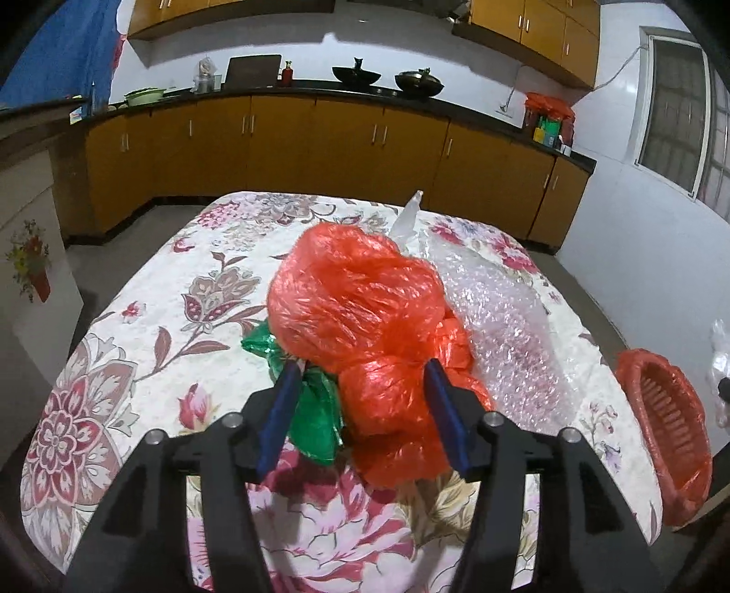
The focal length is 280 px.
1. Check: the crumpled orange plastic bag located at (361, 297) nearer than 68 mm to camera?
[1] No [2] Yes
1
2. closest to cam between the point at (587, 404) and the green bag located at (315, 411)?
[1] the point at (587, 404) [2] the green bag located at (315, 411)
2
3. Give the depth of the floral tablecloth located at (137, 329) relative to the camera.
[1] 181 mm [2] 88 mm [3] 761 mm [4] 371 mm
1
